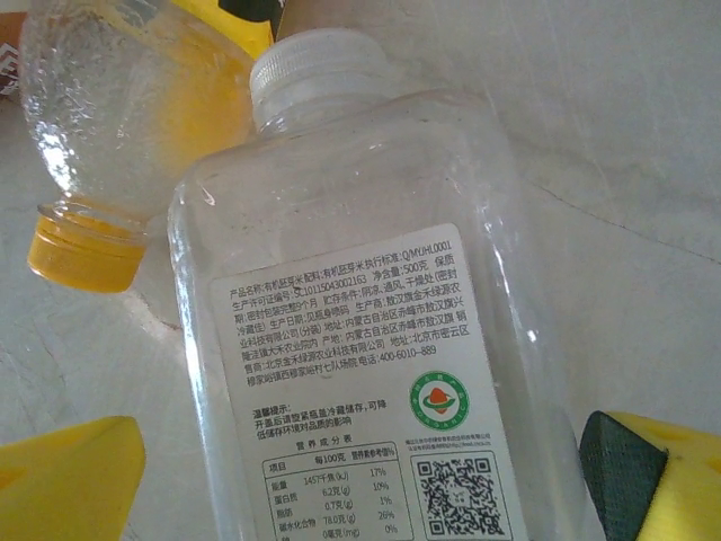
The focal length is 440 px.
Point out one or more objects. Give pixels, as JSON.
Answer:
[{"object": "clear white-capped bottle", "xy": [361, 372]}]

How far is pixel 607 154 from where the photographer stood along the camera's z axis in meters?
0.133

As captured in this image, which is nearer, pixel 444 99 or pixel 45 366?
pixel 444 99

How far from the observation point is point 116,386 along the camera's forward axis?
17.4 cm

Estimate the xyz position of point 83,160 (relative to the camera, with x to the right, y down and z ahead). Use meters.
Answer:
(-0.082, -0.034, 0.132)

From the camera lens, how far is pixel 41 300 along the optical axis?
0.183 meters

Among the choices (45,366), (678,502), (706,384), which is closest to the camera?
(678,502)

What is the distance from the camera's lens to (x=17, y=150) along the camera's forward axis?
7.36 inches

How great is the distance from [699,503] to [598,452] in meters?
0.024

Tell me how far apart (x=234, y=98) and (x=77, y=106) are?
1.78 inches

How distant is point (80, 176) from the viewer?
0.438ft

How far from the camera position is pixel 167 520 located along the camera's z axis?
0.549 ft

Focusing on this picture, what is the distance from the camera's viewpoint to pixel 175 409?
0.167m

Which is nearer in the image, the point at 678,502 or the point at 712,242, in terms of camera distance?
the point at 678,502

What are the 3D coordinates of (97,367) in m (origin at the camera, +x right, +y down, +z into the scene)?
(-0.103, 0.038, 0.176)

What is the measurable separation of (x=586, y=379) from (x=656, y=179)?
63 mm

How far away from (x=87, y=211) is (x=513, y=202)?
0.132m

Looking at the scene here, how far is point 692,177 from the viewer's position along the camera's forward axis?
128mm
